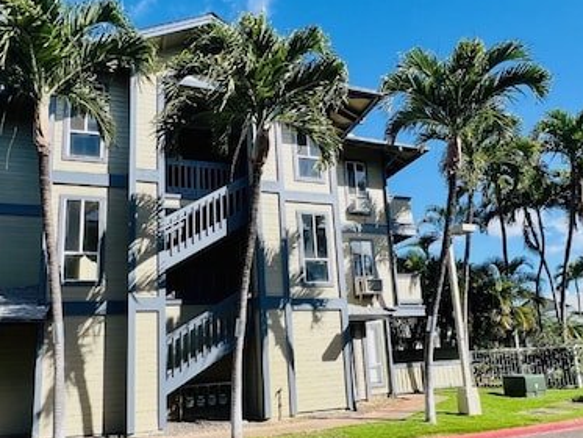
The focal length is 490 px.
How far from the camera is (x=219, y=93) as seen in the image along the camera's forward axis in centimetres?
1095

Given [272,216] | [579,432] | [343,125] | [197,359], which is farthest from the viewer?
[343,125]

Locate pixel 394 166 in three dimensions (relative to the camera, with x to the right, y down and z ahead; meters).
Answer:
(4.46, -2.20, 21.36)

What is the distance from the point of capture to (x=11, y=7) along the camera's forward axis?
9041mm

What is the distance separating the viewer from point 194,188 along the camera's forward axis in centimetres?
1581

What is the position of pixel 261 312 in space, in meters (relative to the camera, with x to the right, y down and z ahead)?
(-0.89, 2.81, 14.45)

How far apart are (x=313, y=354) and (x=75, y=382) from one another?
6.72m

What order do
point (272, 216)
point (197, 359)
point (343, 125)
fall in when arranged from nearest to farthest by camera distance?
point (197, 359) < point (272, 216) < point (343, 125)

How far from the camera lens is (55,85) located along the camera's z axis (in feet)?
32.7

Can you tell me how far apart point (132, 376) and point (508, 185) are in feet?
67.7

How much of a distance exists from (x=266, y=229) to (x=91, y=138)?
579 cm

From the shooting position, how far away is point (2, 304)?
12148mm

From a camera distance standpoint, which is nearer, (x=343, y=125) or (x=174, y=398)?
(x=174, y=398)

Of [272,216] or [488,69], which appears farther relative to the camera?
[272,216]

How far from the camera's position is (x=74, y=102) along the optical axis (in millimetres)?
10593

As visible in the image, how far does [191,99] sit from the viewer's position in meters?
12.9

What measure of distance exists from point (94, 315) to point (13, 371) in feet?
8.63

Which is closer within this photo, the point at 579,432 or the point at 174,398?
the point at 579,432

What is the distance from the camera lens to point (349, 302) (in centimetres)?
1803

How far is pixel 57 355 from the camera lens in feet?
30.2

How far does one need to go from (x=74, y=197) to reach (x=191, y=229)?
3308 mm

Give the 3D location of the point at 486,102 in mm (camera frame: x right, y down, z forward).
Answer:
(5079, -2987, 12963)

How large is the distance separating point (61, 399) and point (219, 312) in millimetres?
5398
